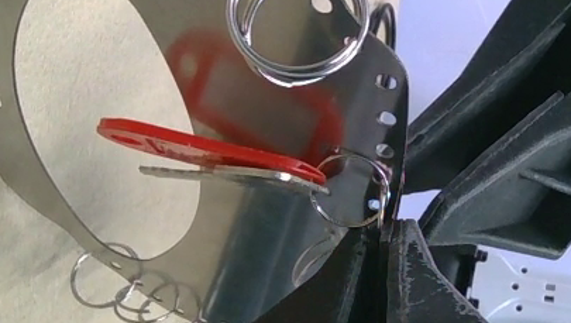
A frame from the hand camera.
- Relative to the camera, is the surface at (416, 182) nearer than the surface at (99, 275)? Answer yes or no.
- Yes
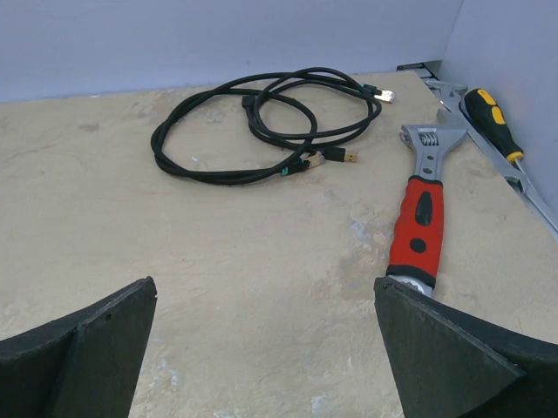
- Relative to the camera, is the surface at (16, 167) nearer than the surface at (335, 394)? Answer yes or no.
- No
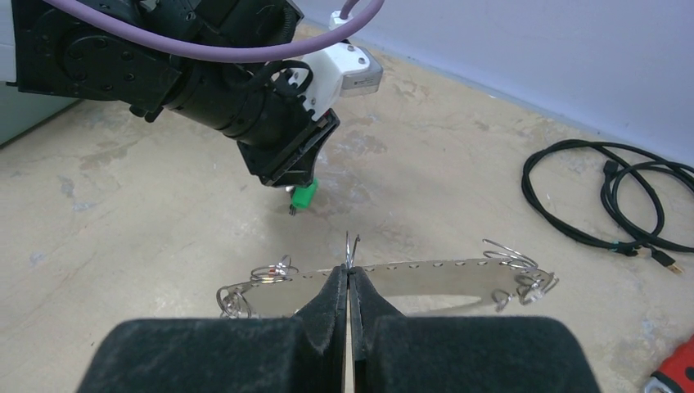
- Relative to the camera, is the surface at (378, 107) nearer than the surface at (436, 239)? Answer yes or no.
- No
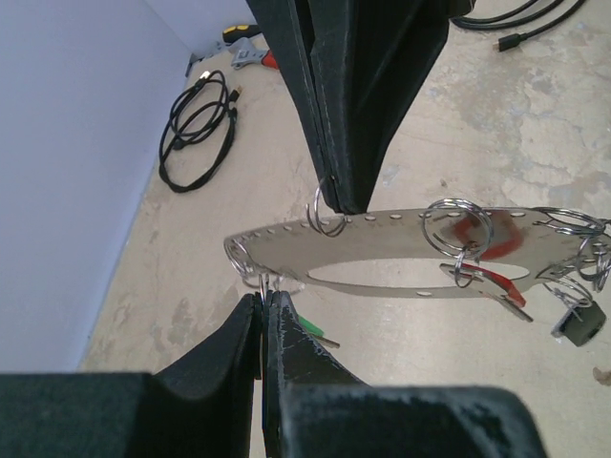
- Relative to the camera, is the surface at (244, 322) nearer than the surface at (418, 353)? Answer yes or no.
- Yes
